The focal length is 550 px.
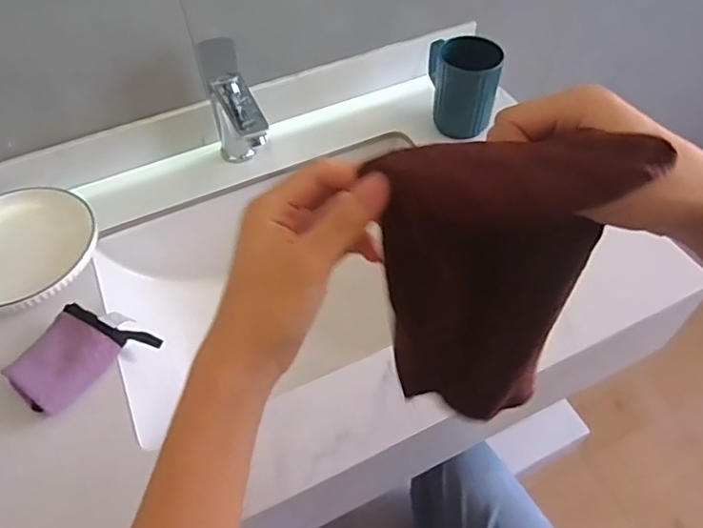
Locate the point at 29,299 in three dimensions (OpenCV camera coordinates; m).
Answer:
(-0.358, 0.040, 0.614)

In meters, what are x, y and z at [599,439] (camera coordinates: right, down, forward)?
(0.647, 0.458, 1.442)

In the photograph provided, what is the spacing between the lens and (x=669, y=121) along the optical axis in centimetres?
242.0

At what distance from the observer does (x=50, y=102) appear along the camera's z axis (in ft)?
2.367

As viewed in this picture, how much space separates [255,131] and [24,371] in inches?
13.37

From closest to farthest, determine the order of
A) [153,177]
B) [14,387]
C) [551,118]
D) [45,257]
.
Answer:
1. [551,118]
2. [14,387]
3. [45,257]
4. [153,177]

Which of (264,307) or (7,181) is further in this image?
(7,181)

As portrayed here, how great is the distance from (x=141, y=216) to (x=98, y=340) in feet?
0.586

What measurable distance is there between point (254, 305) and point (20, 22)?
54.6 cm

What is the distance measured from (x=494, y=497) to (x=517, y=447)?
1.102 ft

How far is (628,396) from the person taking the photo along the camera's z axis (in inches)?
56.07

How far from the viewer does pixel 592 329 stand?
58.5 centimetres

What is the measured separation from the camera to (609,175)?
0.835ft

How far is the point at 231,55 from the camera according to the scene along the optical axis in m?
0.669

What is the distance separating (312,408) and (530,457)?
633 mm

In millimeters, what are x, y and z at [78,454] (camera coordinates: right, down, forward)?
(-258, 180, 524)

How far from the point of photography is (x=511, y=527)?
66.8cm

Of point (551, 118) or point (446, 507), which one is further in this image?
point (446, 507)

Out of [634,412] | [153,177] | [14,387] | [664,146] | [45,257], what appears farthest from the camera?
[634,412]

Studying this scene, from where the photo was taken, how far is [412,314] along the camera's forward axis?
14.04 inches

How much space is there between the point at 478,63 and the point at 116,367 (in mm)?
572

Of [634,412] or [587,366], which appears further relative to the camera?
[634,412]

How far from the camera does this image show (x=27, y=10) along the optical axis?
1.997 feet
